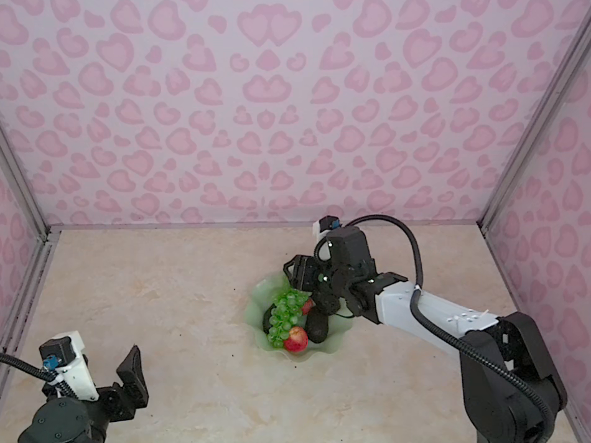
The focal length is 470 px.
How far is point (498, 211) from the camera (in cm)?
120.4
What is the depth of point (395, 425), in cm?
89.3
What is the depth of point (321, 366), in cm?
96.3
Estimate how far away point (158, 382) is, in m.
0.963
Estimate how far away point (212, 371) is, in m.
0.977
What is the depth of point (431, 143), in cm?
108.4
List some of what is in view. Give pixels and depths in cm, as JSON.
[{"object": "red apple", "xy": [297, 340], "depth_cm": 96.1}, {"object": "dark avocado", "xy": [316, 326], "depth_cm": 96.8}]
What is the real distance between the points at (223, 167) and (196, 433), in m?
0.612
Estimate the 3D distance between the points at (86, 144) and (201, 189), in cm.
29.1
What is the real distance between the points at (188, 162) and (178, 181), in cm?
6.5
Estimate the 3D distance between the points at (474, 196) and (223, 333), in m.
0.742
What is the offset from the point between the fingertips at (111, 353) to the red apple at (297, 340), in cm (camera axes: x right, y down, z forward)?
31.2, 2.3, 26.5
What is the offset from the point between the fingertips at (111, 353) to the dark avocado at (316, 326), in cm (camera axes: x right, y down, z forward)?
35.3, -0.6, 27.2
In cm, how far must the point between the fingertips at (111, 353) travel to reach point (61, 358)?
14.2
